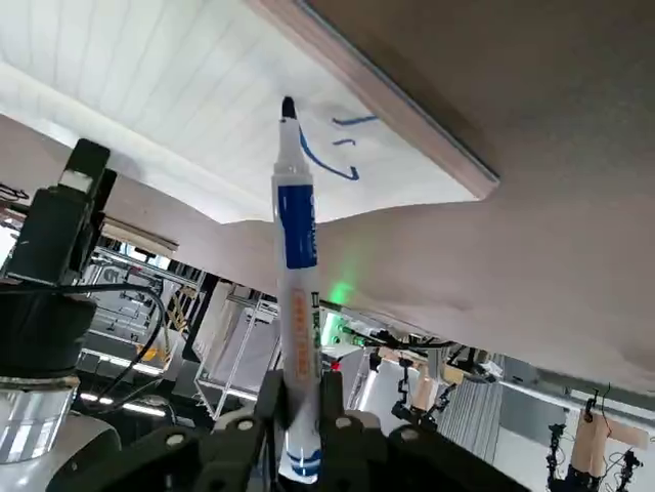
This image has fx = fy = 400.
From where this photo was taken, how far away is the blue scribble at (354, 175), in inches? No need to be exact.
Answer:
Maybe 7 inches.
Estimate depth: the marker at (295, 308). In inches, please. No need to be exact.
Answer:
Depth: 5 inches.
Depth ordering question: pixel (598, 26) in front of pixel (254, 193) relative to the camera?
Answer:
Yes
